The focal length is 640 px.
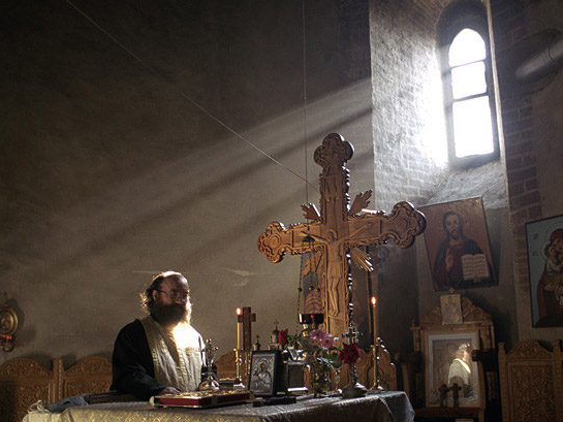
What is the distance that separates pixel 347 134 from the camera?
31.3 ft

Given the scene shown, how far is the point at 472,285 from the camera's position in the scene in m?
8.59

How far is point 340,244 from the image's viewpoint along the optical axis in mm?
5298

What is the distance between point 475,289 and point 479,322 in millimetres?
802

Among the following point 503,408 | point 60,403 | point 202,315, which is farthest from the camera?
point 202,315

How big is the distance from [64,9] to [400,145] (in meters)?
5.09

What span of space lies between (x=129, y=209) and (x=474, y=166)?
5.36 metres

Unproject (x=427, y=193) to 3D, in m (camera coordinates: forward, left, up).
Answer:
(9.85, -2.27, 0.27)

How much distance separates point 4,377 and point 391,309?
4873mm

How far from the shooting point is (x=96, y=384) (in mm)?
7135

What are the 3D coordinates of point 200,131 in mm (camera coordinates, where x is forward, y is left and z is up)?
(8763, 1107, 1094)

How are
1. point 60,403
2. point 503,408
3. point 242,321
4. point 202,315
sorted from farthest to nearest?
point 202,315, point 503,408, point 242,321, point 60,403

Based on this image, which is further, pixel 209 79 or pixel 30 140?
pixel 209 79

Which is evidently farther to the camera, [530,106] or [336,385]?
[530,106]

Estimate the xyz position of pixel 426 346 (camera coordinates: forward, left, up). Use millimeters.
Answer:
(8257, -1889, -1768)

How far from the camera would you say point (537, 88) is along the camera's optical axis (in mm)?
7644

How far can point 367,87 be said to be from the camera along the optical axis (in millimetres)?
9566

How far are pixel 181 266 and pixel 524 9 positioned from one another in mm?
5442

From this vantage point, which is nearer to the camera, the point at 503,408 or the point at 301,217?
the point at 503,408

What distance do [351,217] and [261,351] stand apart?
6.56 feet

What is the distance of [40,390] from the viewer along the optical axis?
6908 mm

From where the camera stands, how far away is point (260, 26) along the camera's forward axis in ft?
31.2

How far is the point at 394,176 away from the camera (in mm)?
9461
